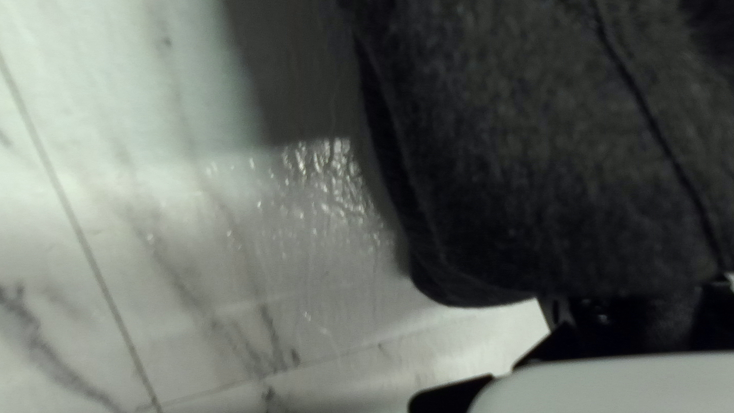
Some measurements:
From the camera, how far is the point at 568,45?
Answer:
That's 9.5 centimetres.
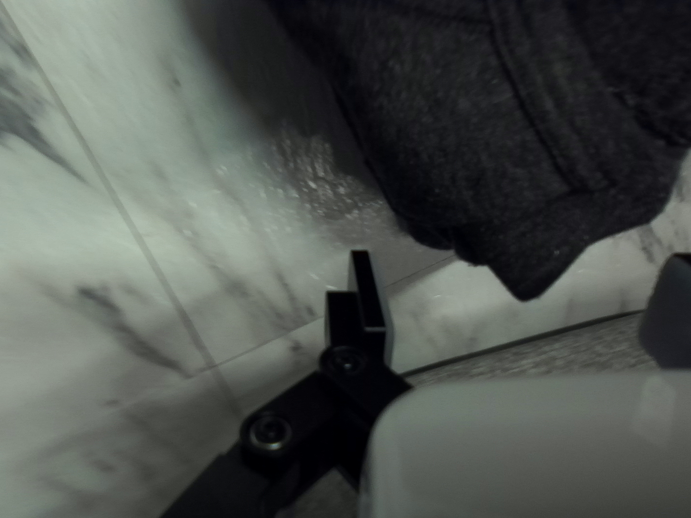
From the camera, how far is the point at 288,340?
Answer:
That's 25.2 centimetres.
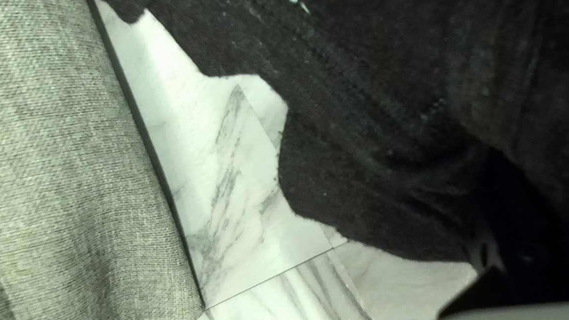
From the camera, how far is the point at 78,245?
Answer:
That's 28.7 centimetres.
